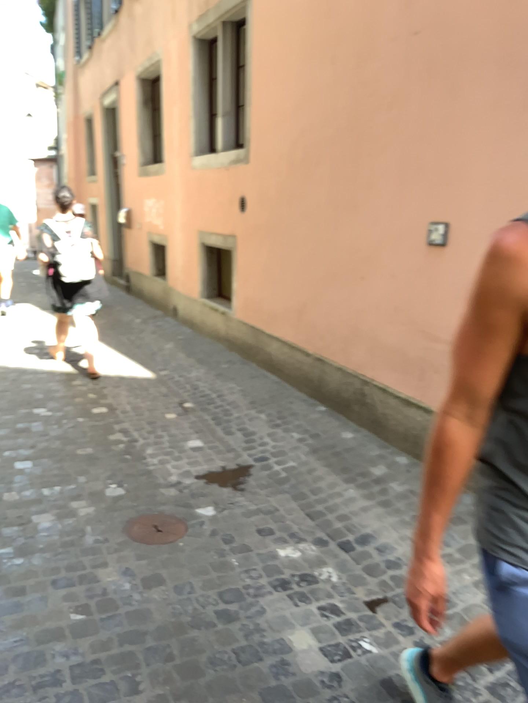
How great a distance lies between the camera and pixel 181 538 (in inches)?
107

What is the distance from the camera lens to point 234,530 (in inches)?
111

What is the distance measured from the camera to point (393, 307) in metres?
3.59

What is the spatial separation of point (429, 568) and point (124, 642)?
50.9 inches

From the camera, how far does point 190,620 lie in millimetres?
2152

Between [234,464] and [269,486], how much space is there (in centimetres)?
35

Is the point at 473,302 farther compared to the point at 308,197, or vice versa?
the point at 308,197

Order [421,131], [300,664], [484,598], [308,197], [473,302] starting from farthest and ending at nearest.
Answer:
1. [308,197]
2. [421,131]
3. [484,598]
4. [300,664]
5. [473,302]

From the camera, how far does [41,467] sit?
3.38 m

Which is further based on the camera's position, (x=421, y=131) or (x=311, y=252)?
(x=311, y=252)

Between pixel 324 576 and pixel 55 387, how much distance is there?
3227 millimetres

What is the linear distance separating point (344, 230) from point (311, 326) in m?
0.85

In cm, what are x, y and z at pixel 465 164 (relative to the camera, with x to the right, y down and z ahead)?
(100, -93, 296)

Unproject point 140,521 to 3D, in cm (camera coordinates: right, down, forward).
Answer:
(-60, 83, 284)

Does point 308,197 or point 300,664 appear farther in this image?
point 308,197

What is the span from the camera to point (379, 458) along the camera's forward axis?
11.7 feet

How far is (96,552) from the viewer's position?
2551 millimetres

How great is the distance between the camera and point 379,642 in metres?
2.13

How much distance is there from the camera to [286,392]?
4.73 metres

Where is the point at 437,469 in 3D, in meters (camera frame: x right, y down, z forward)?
(0.33, 0.23, 1.15)

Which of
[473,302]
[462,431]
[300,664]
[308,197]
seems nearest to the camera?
[473,302]

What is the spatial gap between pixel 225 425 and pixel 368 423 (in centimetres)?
99

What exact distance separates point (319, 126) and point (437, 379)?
6.78ft
